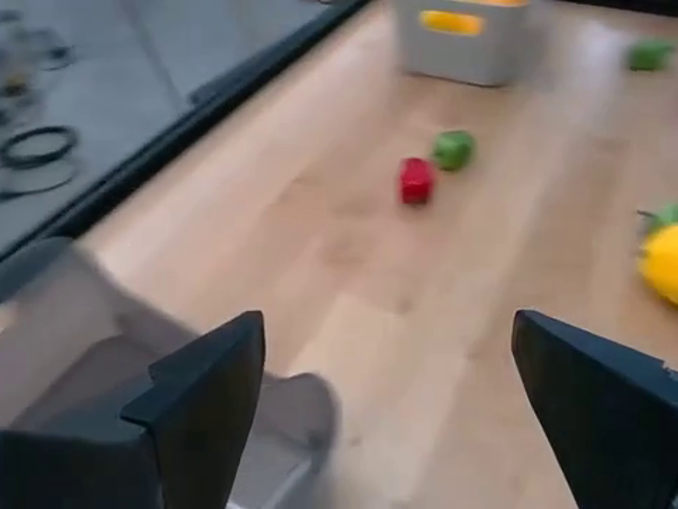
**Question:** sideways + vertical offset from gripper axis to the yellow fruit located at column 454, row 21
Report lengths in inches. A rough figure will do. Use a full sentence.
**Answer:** For the TCP to aim directly at the yellow fruit located at column 454, row 21, the required in-plane correction is 4 inches to the right and 5 inches up.

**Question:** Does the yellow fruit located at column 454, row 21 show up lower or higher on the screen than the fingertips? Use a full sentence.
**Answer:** The yellow fruit located at column 454, row 21 is higher in the image.

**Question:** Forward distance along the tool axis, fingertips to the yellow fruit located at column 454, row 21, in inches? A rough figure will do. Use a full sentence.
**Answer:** The yellow fruit located at column 454, row 21 lies ahead of the gripper tips, along the gripper axis, by 15 inches.

